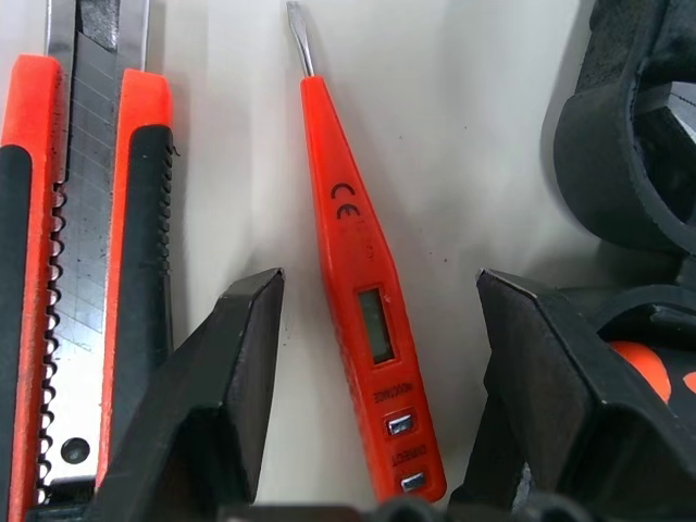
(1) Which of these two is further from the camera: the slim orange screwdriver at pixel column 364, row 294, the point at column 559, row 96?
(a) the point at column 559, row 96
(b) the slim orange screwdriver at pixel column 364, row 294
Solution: (a)
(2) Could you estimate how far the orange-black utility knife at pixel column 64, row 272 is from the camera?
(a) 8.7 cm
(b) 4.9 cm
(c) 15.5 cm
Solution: (a)
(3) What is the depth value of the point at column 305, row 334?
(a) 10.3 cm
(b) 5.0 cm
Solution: (a)
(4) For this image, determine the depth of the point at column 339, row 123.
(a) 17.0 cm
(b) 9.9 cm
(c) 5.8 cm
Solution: (b)
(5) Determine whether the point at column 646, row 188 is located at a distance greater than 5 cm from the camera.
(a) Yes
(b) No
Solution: (a)
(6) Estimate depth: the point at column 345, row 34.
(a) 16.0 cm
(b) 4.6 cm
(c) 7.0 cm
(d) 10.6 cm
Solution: (d)
